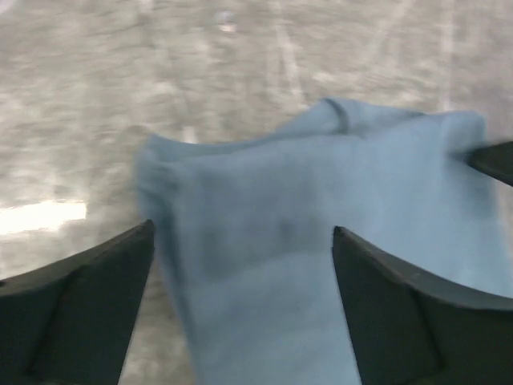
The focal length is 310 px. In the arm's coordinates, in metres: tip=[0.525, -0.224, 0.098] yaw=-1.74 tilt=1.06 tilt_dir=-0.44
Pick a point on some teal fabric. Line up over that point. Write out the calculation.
Teal fabric: at (244, 212)
Going straight down, the gripper lands at: (205, 231)
Error right in the picture: about 0.022 m
Error up in the picture: about 0.012 m
Picture right, in the arm's axes = (cos(yaw), sin(yaw)) = (cos(-1.74), sin(-1.74)) = (-0.168, -0.986)
Picture up, in the arm's axes = (-sin(yaw), cos(yaw)) = (0.986, -0.168)
Move = error right * picture right + error up * picture up = 0.022 * (-0.168, -0.986) + 0.012 * (0.986, -0.168) = (0.008, -0.024) m
Goal = tip + move = (0.525, -0.224) + (0.008, -0.024) = (0.533, -0.248) m
Distance to move = sqrt(0.008^2 + (-0.024)^2) = 0.025 m
Lined up already (within 0.02 m)? 0.025 >= 0.02, so no
